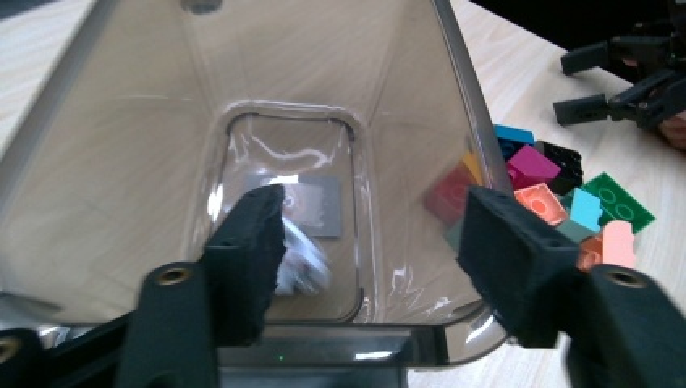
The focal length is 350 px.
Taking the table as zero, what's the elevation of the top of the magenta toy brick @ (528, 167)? 3.7 cm
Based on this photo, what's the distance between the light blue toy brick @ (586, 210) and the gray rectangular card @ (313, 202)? 19.9 cm
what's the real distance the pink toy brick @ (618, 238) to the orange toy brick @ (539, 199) 6.0 cm
